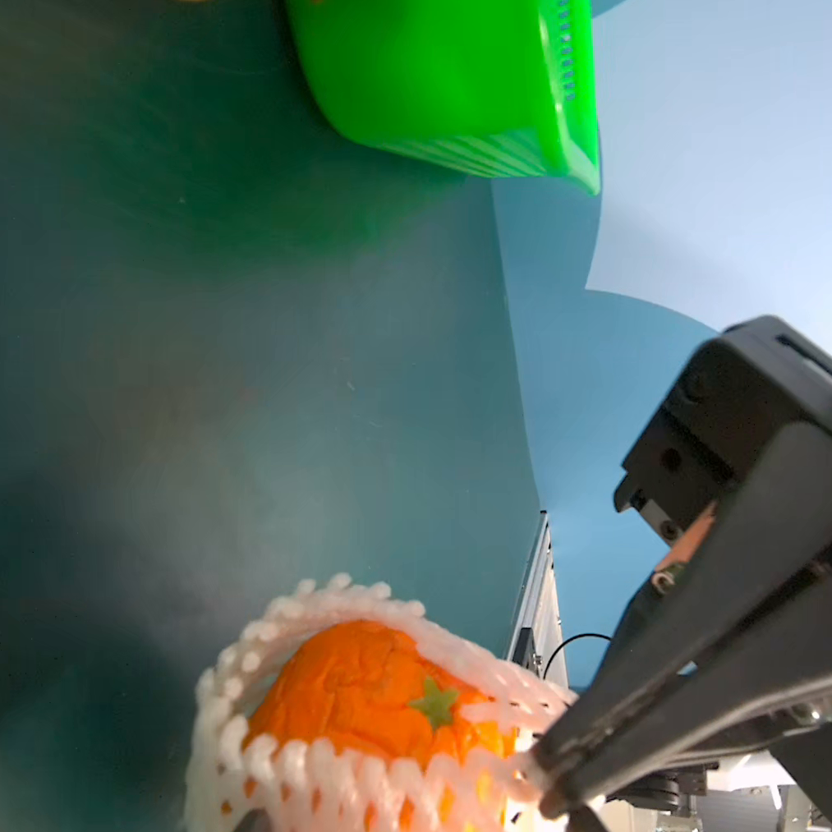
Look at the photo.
Where does the perforated green plastic basket at pixel (448, 57) sit laterally compared with the fingertips, in centimeters?
right 0.9 centimeters

Distance of the perforated green plastic basket at pixel (448, 57) from the lens?
[A] 33.2 centimeters [B] 17.9 centimeters
B

Determine, in the wrist camera frame, whether the TCP must shift up or down to point straight at the perforated green plastic basket at pixel (448, 57).
[A] down [B] up
B

